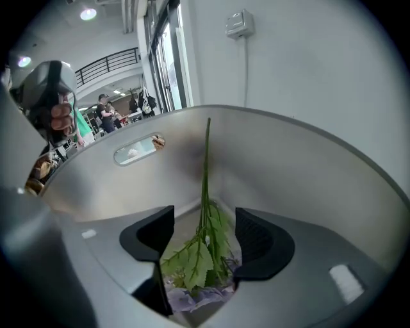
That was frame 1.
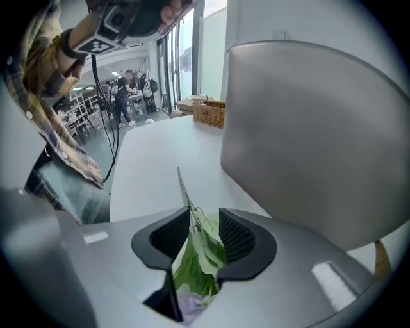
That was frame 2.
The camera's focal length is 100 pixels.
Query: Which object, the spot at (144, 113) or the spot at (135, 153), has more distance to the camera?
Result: The spot at (144, 113)
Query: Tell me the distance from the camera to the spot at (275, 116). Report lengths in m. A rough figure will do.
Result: Around 0.1 metres
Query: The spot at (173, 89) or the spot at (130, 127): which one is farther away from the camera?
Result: The spot at (130, 127)
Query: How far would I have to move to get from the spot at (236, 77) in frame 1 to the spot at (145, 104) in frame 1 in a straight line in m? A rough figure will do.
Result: Around 3.6 metres
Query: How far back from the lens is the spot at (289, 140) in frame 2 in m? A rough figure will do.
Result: Around 0.1 metres
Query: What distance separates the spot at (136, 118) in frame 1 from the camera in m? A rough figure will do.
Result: Around 2.5 metres
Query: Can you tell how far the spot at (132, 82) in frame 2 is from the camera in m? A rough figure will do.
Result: Around 2.5 metres
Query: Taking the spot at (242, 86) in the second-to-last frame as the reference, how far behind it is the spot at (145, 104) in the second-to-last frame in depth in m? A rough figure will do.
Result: Around 2.4 metres
